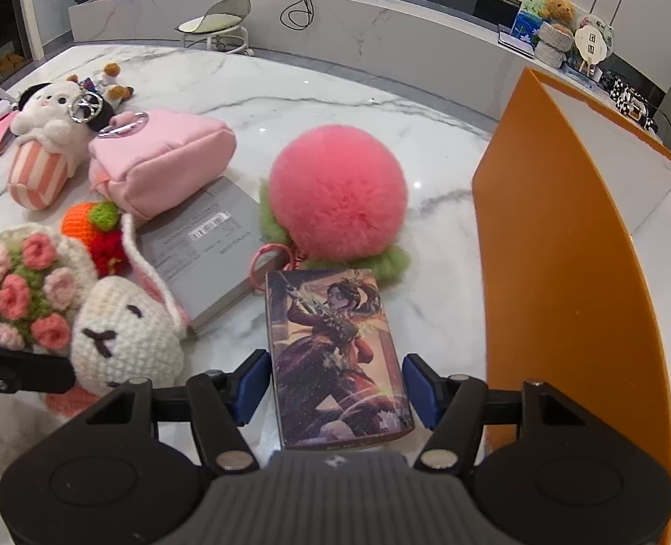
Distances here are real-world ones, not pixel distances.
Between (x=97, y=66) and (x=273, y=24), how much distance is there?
1.105 meters

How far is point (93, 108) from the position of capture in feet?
0.677

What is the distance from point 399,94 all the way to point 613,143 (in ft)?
3.718

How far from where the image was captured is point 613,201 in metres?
0.104

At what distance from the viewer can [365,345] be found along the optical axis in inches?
5.42

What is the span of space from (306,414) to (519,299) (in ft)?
0.416

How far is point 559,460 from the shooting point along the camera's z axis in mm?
49

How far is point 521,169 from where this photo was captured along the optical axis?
0.624ft

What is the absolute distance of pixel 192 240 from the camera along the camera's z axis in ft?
0.642

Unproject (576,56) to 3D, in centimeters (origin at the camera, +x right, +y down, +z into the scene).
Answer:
(93.7, -84.9, 91.4)

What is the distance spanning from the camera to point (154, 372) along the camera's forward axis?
13.3 cm

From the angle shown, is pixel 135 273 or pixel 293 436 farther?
pixel 135 273

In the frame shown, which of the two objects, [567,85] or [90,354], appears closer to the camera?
[90,354]

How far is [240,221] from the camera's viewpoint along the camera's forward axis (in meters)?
0.206

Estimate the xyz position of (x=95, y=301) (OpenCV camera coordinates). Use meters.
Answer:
(-0.103, 0.012, 0.123)

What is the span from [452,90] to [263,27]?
85.2cm

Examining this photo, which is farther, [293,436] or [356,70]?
[356,70]

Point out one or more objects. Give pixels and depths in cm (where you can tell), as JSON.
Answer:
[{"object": "grey booklet", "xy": [205, 252], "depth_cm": 19.2}, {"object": "illustrated card box", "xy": [337, 359], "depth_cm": 13.2}, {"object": "pink fluffy peach keychain", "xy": [339, 197], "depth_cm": 16.2}, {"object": "pink pouch", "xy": [158, 160], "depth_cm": 17.6}, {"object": "striped plush cat", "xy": [47, 150]}, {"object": "orange container", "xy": [572, 290], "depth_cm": 12.4}]
